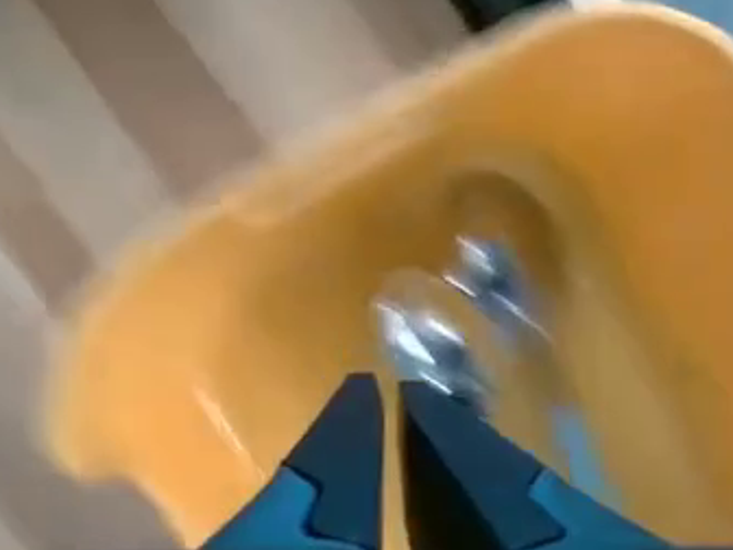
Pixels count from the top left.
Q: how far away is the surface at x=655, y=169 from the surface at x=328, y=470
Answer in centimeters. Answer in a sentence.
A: The distance of the surface at x=328, y=470 from the surface at x=655, y=169 is about 12.4 cm.
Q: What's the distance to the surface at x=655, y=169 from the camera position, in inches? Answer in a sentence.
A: From the lens, the surface at x=655, y=169 is about 6.5 in away.
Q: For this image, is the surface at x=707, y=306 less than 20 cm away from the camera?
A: Yes.
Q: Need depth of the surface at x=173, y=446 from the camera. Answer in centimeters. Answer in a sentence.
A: The range from the camera to the surface at x=173, y=446 is 16.2 cm.
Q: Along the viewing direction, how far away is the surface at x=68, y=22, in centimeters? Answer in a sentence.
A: The camera is separated from the surface at x=68, y=22 by 18.5 cm.
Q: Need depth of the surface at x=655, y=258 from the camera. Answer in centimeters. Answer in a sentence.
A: Relative to the camera, the surface at x=655, y=258 sits at a depth of 18.1 cm.
